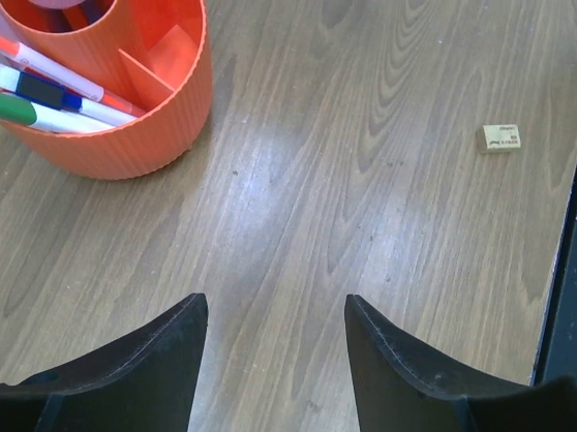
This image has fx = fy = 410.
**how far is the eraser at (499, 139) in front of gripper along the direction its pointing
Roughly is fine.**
9 in

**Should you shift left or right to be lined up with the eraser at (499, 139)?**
right

